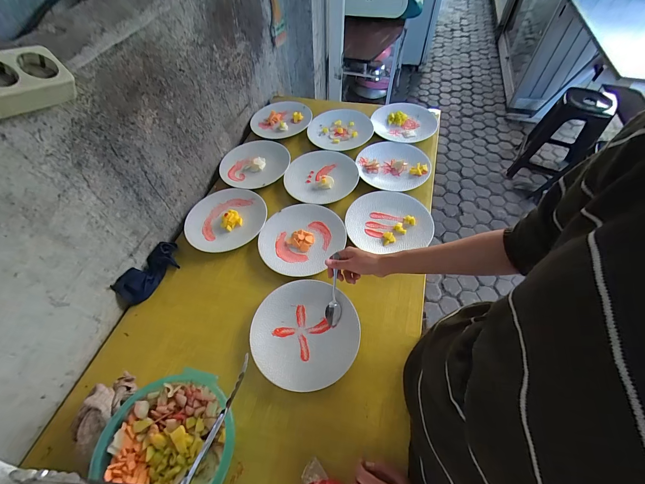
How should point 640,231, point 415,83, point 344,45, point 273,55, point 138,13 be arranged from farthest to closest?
point 415,83 > point 344,45 > point 273,55 > point 138,13 > point 640,231

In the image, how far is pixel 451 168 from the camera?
190.0 cm

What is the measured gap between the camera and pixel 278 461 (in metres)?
0.441

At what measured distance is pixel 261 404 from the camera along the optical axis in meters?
0.489

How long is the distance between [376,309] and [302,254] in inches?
8.01

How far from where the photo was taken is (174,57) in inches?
23.49

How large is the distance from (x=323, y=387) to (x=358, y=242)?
309 millimetres

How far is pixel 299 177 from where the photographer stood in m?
0.782

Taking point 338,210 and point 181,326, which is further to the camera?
point 338,210

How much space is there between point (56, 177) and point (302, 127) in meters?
0.659

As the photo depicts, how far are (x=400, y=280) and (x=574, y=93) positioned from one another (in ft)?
5.534

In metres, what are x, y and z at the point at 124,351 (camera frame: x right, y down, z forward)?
(-0.385, 0.213, 0.550)

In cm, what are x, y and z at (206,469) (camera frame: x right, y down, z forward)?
(-17.2, 33.6, 41.8)

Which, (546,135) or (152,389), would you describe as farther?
(546,135)

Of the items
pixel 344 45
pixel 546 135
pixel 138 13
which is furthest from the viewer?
pixel 546 135

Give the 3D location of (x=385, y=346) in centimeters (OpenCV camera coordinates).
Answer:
(11.9, 19.6, 53.0)

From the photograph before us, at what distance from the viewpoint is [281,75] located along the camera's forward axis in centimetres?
112.6

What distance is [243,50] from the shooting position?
82.6cm

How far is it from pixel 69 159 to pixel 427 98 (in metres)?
2.537

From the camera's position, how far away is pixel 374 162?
2.569 ft

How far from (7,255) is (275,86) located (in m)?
0.972

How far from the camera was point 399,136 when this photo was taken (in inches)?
33.86

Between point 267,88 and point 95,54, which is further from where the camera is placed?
point 267,88
